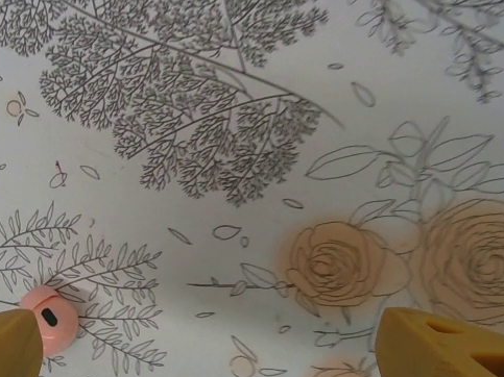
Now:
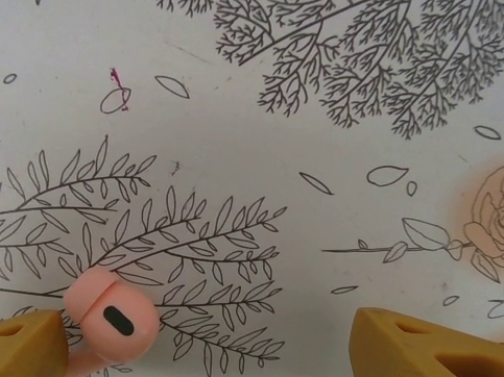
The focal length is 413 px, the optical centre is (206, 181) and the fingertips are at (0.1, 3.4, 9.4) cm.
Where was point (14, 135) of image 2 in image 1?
[2, 200]
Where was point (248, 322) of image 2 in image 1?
[141, 334]
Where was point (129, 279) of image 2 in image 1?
[65, 296]
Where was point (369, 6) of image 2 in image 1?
[204, 122]
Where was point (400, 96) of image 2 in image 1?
[229, 178]
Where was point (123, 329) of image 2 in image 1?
[51, 322]
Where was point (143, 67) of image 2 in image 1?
[73, 160]
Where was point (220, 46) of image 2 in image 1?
[116, 148]
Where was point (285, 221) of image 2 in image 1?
[161, 261]
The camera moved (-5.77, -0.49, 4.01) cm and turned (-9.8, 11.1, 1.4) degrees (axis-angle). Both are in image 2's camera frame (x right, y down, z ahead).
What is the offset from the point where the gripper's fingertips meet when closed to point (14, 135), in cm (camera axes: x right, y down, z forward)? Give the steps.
Match in image 1: (2, 200)
Lens distortion: small
Corrected for the turn = (2, 200) rotated by (9.8, -11.1, -1.4) degrees = (-112, 133)
Shift in x = -112 − 14 = -126 px
Pixels from centre = -112 − 206 = -318 px
Depth = (focal length × move right − pixels from centre × move ahead) ÷ shift = (413 × (-5.77) − (-318) × 4.01) ÷ (-126) = (-2383.01 − (-1275.18)) ÷ (-126) = -1107.83 ÷ (-126) = 8.8 cm
Right of the camera = (x − centre x) × depth ÷ focal length = (14 − 206) × 8.8 ÷ 413 = -4.1 cm
Down from the camera = (y − centre y) × depth ÷ focal length = (135 − 181) × 8.8 ÷ 413 = -1.0 cm
From the fingertips = (right, down, depth) − fingertips = (-4.1, -1.0, 8.8) − (0.1, 3.4, 9.4) = (-4.2, -4.4, -0.6) cm
Would closing now pinch that exact spot? no
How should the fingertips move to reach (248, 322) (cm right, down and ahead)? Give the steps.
Match in image 1: (141, 334)
Lens distortion: small
Corrected for the turn = (141, 334) rotated by (9.8, -11.1, -1.4) degrees = (64, 265)
Shift in x = 64 − 248 = -184 px
Pixels from centre = 64 − 206 = -142 px
Depth = (focal length × move right − pixels from centre × move ahead) ÷ shift = (413 × (-5.77) − (-142) × 4.01) ÷ (-184) = (-2383.01 − (-569.42)) ÷ (-184) = -1813.59 ÷ (-184) = 9.9 cm
Right of the camera = (x − centre x) × depth ÷ focal length = (248 − 206) × 9.9 ÷ 413 = 1.0 cm
Down from the camera = (y − centre y) × depth ÷ focal length = (322 − 181) × 9.9 ÷ 413 = 3.4 cm
From the fingertips = (right, down, depth) − fingertips = (1.0, 3.4, 9.9) − (0.1, 3.4, 9.4) = (0.9, 0.0, 0.5) cm
Would closing now pinch that exact spot? yes
